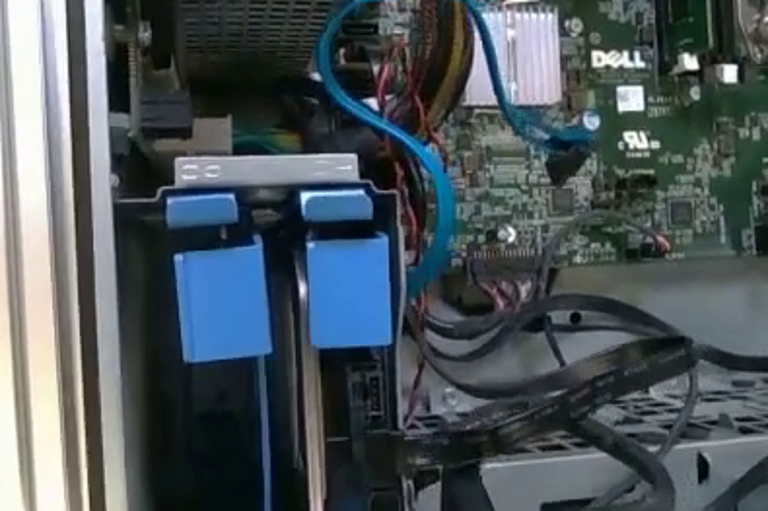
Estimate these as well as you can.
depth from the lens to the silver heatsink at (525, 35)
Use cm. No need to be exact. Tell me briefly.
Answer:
Somewhere near 33cm.
